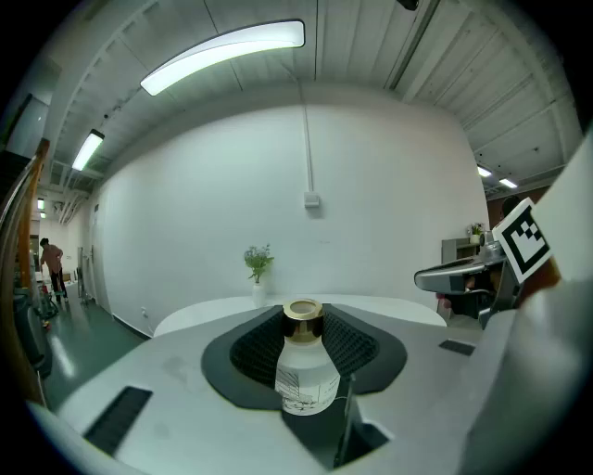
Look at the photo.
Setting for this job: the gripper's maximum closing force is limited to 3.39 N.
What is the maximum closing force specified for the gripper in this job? The maximum closing force is specified as 3.39 N.
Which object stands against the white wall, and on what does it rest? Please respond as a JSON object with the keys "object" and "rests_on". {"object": "vase with a green plant", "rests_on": "white table"}
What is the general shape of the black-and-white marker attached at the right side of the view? Square
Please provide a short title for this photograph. Gripper View of a Bright Indoor Workspace
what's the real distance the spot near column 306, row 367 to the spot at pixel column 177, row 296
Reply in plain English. The distance is about 116.0 cm.
